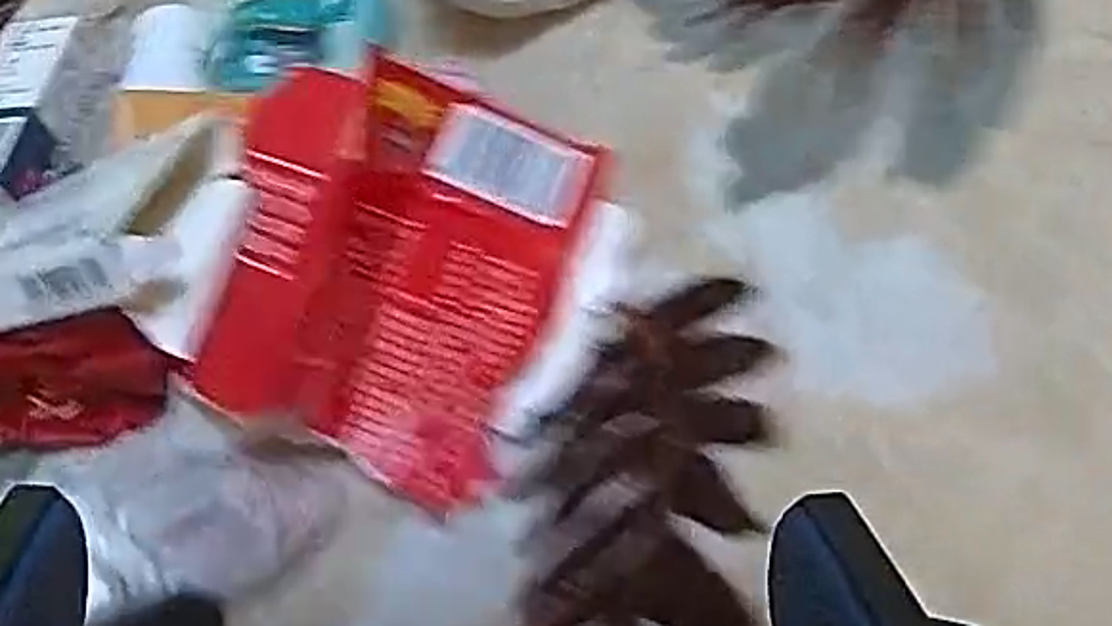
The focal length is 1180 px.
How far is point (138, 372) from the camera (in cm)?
28.2
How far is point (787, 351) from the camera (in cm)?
23.6
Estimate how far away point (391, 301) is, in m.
0.253
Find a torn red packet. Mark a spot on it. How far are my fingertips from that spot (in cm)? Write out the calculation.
Where the fingertips would meet: at (435, 520), depth ≈ 12.9 cm
Torn red packet: at (408, 232), depth ≈ 25.3 cm
Ahead = object depth - fingertip depth = 25.3 - 12.9 = 12.4 cm
Right of the fingertips ≈ -0.5 cm
Down from the fingertips ≈ -2.9 cm
Total distance = √(ahead² + right² + down²) = √(12.4² + (-0.5)² + (-2.9)²) = 12.7 cm
